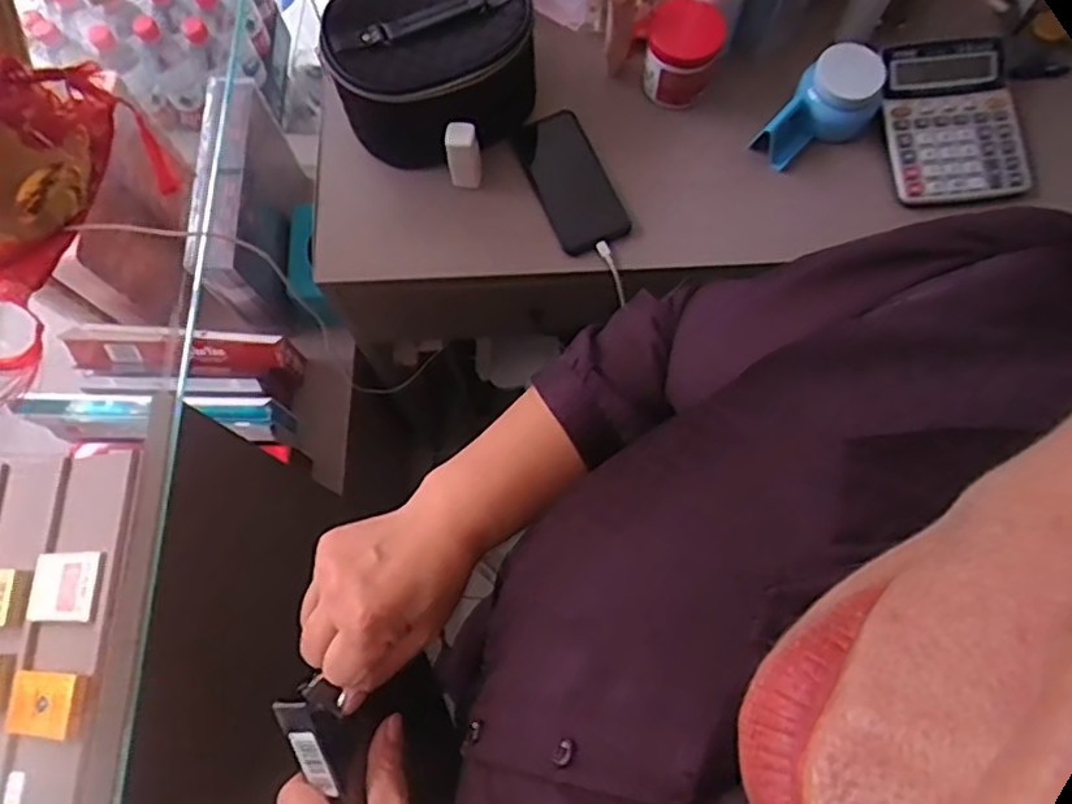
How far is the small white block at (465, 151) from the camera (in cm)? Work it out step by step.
Endpoints: (458, 122), (468, 189)
True size ≈ 7.1 cm
Apparent size = sqrt((468 - 458)^2 + (189 - 122)^2) = 68 px
Focal length ≈ 730 px
Distance from the camera = focal length * true size / apparent size = 730 * 7.1 / 68 = 76.2 cm
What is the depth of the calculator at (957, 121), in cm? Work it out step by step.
Endpoints: (957, 39), (957, 203)
True size ≈ 17.3 cm
Apparent size = 203 - 39 = 164 px
Distance from the camera = focal length * true size / apparent size = 730 * 17.3 / 164 = 77.0 cm
